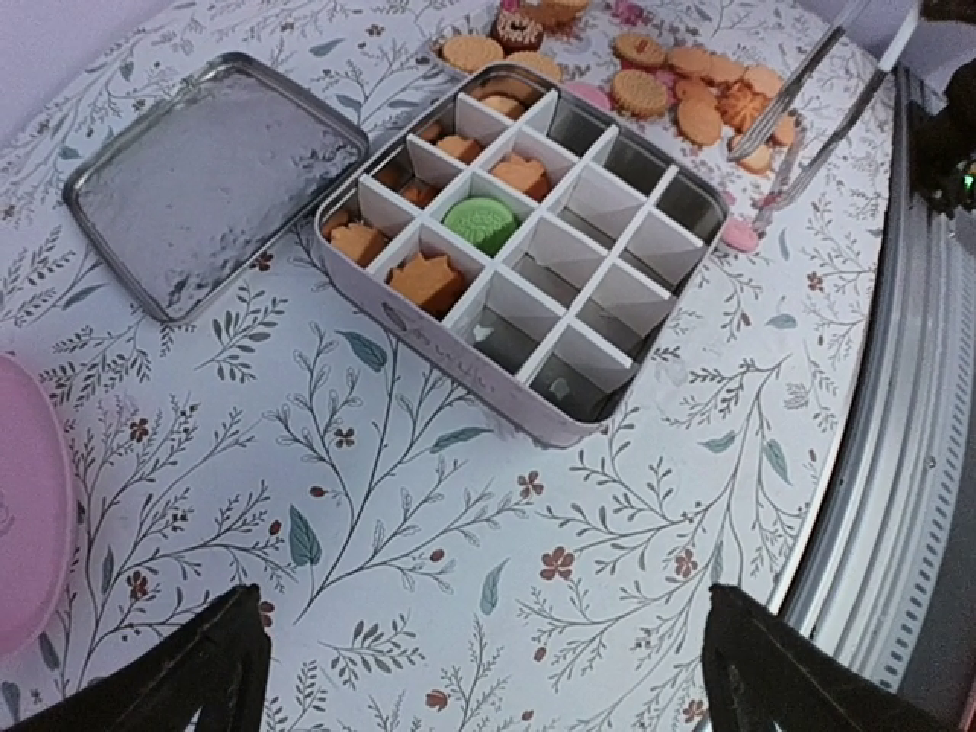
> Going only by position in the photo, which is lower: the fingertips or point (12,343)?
The fingertips.
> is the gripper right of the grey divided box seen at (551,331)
No.
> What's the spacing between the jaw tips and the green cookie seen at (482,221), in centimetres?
22.6 centimetres.
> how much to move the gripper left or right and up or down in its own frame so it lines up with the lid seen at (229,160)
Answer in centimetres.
Left 17.9 centimetres, then up 7.6 centimetres.
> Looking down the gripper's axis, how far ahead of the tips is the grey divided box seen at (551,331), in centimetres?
16.8 centimetres.
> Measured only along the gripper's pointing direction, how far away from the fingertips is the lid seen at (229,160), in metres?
0.282 metres.
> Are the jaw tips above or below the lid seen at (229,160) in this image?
Below.
